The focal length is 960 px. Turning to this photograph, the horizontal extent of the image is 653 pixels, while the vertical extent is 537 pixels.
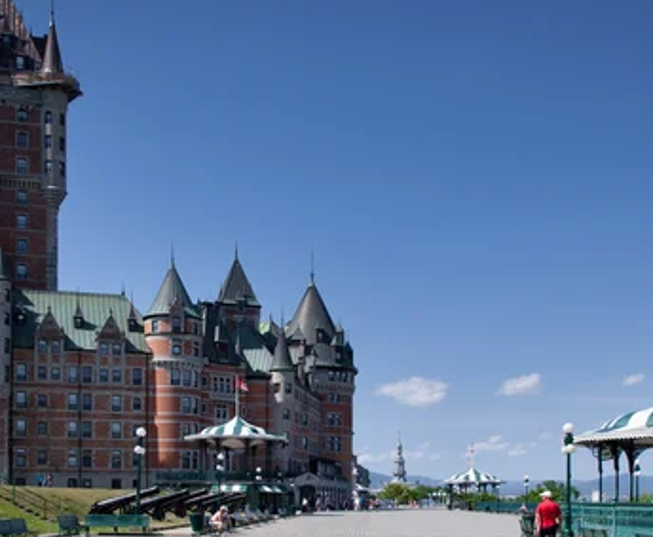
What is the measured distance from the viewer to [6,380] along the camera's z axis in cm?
8089

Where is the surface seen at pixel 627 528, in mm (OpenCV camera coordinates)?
(8496, 7350, 26081)

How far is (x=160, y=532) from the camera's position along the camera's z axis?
1458 inches

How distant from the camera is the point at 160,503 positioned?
47.9 m

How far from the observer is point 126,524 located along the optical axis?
3620 cm

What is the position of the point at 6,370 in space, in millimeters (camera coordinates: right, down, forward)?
(-26054, 8520, 81078)

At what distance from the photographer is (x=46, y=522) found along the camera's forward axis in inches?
1770

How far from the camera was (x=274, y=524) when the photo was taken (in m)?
49.7

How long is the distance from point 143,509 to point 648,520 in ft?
93.8

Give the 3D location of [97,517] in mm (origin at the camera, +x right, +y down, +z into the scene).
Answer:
(-8566, 9385, 36512)

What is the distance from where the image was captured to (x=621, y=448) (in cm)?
3506

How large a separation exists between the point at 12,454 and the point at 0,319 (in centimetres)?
1119

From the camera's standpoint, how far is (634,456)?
3520 cm

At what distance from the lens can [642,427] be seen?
27.0 metres
